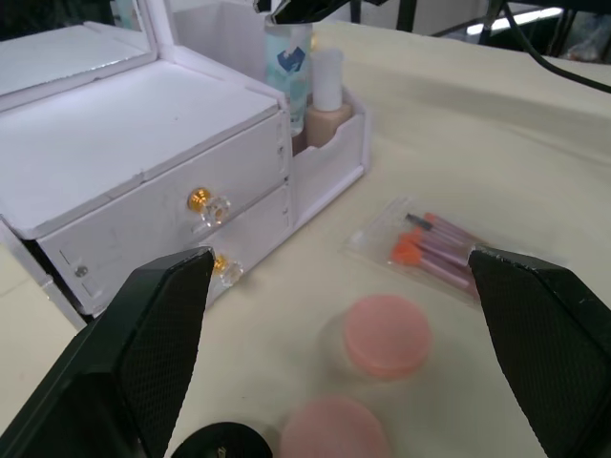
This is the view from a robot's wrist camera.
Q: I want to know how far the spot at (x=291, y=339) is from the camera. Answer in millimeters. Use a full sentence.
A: From the viewpoint of this photo, the spot at (x=291, y=339) is 246 millimeters away.
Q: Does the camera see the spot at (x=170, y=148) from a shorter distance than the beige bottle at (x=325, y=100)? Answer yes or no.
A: Yes
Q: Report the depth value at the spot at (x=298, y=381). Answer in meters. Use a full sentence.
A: Looking through the camera, the spot at (x=298, y=381) is about 0.224 meters away.
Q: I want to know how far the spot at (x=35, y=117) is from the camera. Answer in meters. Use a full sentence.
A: The spot at (x=35, y=117) lies at roughly 0.237 meters from the camera.
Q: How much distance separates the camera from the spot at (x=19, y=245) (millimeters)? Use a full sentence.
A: From the viewpoint of this photo, the spot at (x=19, y=245) is 157 millimeters away.
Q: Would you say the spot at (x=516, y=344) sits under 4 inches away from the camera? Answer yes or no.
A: Yes
